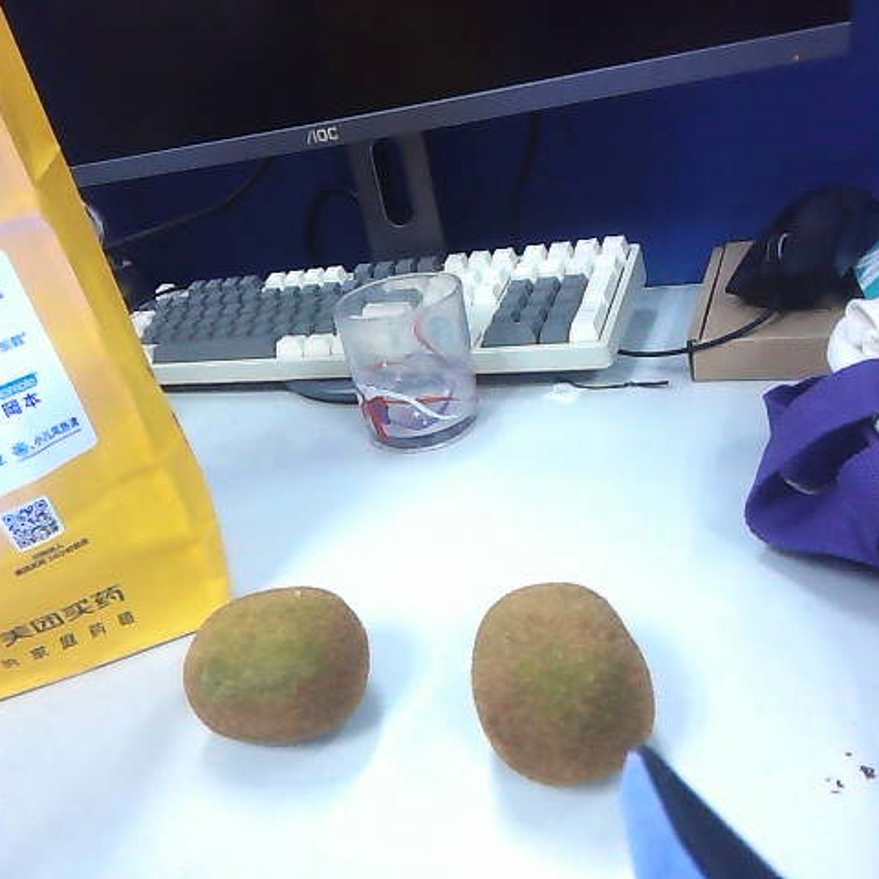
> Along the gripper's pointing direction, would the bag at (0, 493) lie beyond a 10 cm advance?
yes
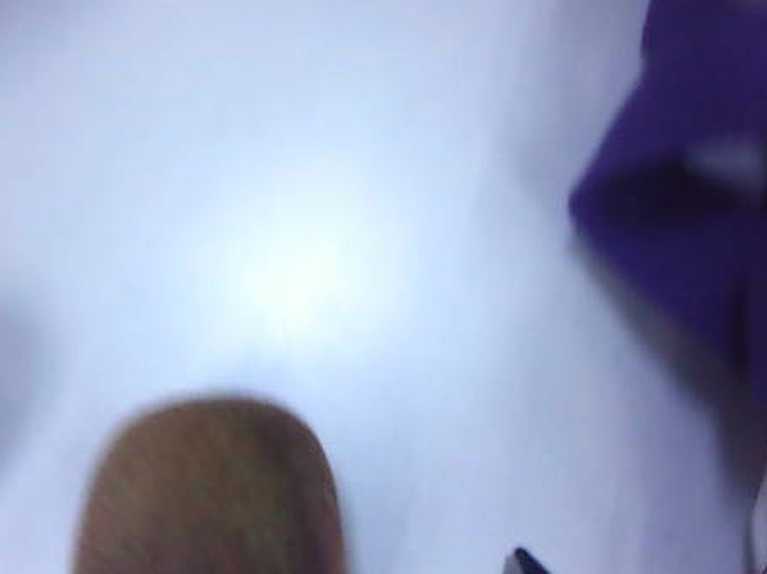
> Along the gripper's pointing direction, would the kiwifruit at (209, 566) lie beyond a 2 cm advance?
yes
